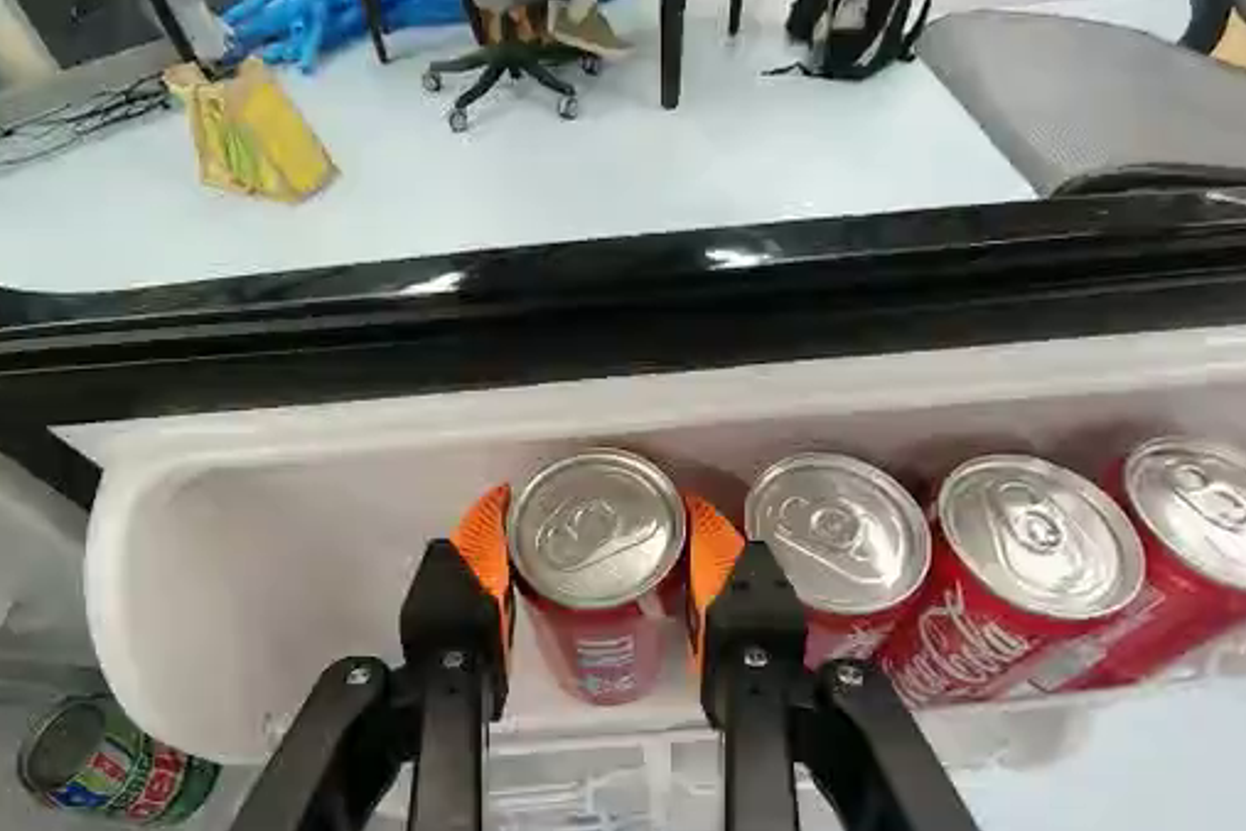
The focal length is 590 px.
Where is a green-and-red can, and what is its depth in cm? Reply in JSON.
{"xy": [121, 763], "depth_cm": 35.2}
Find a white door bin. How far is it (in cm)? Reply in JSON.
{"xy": [259, 593], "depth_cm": 19.5}
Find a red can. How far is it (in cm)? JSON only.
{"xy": [598, 578], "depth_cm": 16.4}
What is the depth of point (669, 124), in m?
1.962
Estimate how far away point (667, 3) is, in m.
1.892
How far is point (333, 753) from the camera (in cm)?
10.6
